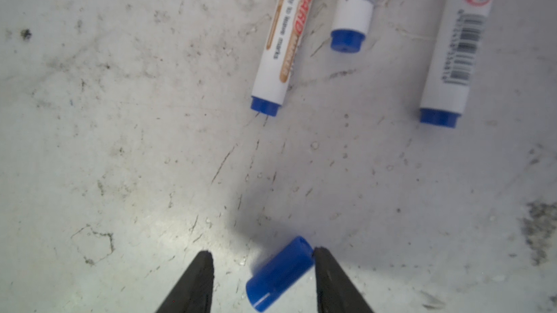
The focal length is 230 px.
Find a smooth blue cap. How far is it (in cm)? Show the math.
Location: (292, 261)
Endpoints: (249, 301), (309, 246)
Size in the image = √((309 - 249)² + (301 - 246)²) = 81 px
True size ≈ 3.6 cm
Depth = focal length × true size / size in the image = 230 × 3.6 / 81 = 10.2 cm
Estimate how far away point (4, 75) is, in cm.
12.0
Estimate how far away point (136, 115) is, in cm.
11.4
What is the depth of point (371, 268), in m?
0.108
